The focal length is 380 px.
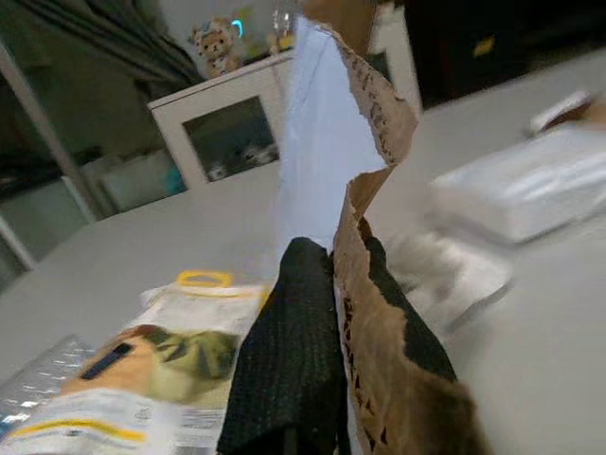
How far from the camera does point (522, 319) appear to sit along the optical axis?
221 millimetres

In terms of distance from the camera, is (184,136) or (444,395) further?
(184,136)

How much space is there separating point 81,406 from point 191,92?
0.95m

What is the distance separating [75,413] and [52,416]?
0.035ft

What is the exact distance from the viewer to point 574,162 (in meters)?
0.29

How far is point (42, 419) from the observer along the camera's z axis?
181mm

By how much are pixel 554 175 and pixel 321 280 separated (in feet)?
0.94

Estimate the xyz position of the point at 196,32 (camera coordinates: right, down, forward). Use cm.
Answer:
(-32.6, -59.1, 117.6)

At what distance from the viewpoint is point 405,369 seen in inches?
2.40

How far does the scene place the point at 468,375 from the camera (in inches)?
7.89

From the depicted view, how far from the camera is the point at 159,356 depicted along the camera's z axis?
0.22 meters

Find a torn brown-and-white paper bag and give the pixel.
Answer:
[365,181]

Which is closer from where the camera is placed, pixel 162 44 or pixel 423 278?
pixel 423 278

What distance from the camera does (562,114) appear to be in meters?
0.40

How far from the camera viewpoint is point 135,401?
191 mm

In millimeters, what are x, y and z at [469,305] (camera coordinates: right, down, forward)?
(102, 50, 233)

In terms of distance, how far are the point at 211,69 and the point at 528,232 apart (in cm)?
115.7

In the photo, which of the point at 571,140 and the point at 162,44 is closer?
the point at 571,140
